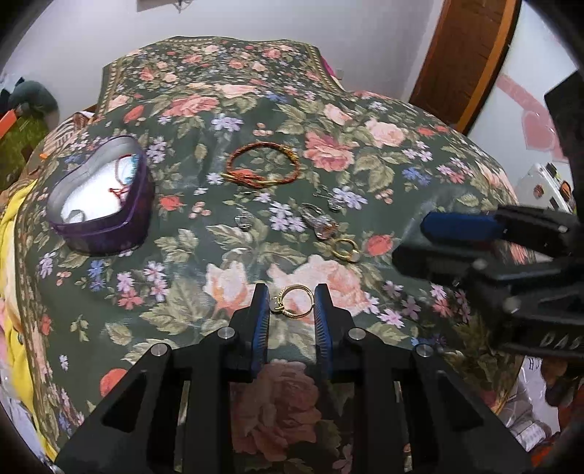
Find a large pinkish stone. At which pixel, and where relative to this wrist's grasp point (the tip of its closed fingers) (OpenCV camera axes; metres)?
(321, 222), offset (0.021, -0.044, 0.033)

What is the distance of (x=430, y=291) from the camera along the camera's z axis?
0.410 feet

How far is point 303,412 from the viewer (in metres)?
0.082

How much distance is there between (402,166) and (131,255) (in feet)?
0.748

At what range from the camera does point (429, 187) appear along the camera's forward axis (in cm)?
15.7

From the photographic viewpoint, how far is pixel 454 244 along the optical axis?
9.4 cm

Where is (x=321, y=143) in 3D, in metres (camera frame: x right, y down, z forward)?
(0.029, -0.094, 0.218)

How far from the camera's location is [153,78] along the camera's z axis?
396mm

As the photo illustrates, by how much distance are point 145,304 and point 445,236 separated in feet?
0.573

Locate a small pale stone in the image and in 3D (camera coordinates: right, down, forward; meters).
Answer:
(275, 304), at (-0.010, 0.039, 0.122)

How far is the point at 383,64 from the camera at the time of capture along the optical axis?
1.437 m

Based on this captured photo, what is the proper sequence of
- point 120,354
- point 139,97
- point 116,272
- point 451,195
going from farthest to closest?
point 139,97 > point 451,195 > point 116,272 > point 120,354

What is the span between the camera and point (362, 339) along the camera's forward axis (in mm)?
74

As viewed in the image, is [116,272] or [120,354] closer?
[120,354]

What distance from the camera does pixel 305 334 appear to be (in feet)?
0.374

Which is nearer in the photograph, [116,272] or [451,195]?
[116,272]

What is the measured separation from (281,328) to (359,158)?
16.7cm

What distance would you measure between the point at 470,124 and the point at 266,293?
4.511 ft

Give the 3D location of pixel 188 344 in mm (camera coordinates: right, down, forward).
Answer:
(-55, 57, 98)
